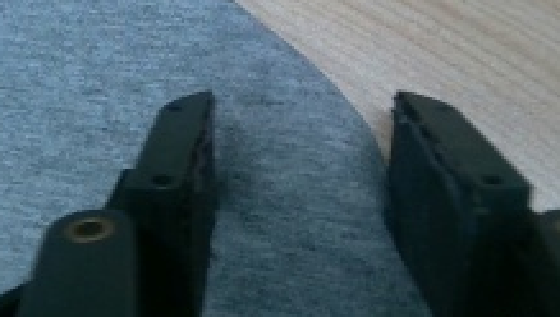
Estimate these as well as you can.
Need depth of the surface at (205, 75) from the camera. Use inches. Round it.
4 inches
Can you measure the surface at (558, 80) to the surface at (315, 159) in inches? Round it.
2 inches
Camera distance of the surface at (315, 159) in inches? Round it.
4 inches
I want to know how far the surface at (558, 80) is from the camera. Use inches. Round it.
4 inches
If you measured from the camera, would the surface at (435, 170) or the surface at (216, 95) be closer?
the surface at (435, 170)
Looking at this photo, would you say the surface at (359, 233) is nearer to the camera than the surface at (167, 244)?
no
